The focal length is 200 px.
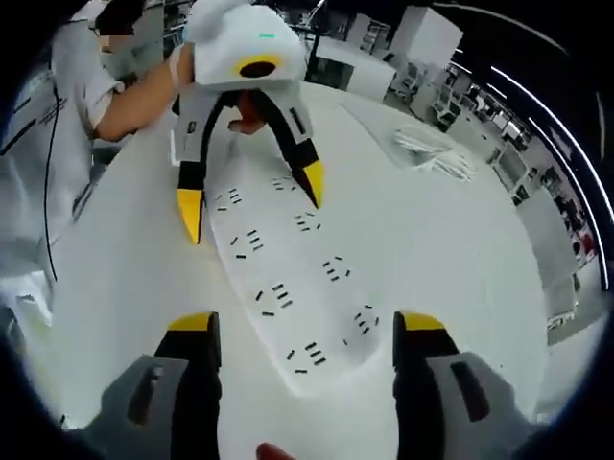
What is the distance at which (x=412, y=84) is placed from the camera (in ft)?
8.595

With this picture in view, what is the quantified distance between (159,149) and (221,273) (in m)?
0.208

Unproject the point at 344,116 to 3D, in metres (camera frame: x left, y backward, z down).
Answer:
(-0.077, -0.358, -0.231)

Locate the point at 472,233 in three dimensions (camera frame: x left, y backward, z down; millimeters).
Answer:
(-295, -272, 5)

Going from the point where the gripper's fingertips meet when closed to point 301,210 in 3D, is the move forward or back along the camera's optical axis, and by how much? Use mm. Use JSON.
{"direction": "forward", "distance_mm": 50}

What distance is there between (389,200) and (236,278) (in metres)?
0.207

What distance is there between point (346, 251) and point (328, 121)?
25.8cm

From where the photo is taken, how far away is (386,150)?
32.0 cm

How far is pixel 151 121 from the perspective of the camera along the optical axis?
9.41 inches

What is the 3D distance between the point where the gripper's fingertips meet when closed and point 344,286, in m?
0.031

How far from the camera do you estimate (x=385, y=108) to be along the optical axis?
1.526 feet

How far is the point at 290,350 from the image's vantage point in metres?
0.120

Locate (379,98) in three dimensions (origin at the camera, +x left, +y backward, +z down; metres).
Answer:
(-0.741, -1.654, -1.357)

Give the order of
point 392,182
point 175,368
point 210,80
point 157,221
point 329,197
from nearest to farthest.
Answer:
1. point 175,368
2. point 210,80
3. point 157,221
4. point 329,197
5. point 392,182

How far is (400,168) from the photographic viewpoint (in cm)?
30.2

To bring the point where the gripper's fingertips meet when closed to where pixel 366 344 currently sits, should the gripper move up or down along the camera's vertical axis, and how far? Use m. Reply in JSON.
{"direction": "down", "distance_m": 0.029}

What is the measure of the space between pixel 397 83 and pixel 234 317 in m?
4.319

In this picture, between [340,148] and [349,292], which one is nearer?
[349,292]

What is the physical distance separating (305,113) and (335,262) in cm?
14.2

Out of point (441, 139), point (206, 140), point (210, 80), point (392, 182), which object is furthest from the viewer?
point (441, 139)

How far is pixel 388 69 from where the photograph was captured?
1.359m

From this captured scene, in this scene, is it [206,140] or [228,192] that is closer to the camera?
[206,140]

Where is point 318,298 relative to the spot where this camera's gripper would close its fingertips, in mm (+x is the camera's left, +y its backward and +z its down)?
(3, -10, -7)

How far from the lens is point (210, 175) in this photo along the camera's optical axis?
0.195 metres

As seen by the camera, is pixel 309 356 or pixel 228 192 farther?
pixel 228 192

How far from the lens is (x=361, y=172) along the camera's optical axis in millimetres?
264

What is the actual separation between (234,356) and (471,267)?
12.75 inches
